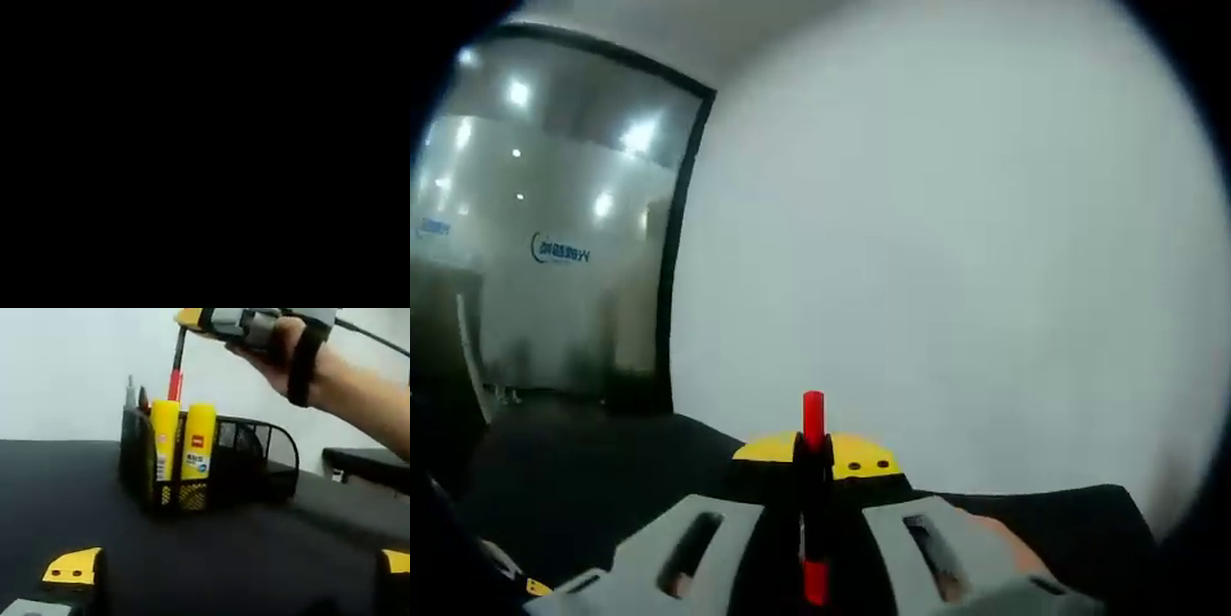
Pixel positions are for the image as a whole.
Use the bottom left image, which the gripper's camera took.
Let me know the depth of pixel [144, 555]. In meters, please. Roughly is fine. approx. 0.17 m
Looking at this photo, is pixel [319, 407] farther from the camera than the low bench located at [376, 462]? nope
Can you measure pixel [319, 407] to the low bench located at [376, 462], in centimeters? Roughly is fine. approx. 94 cm
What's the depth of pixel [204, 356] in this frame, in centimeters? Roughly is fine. approx. 63 cm
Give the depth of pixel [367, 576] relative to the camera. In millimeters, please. approx. 148 mm
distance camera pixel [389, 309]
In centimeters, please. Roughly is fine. approx. 115 cm
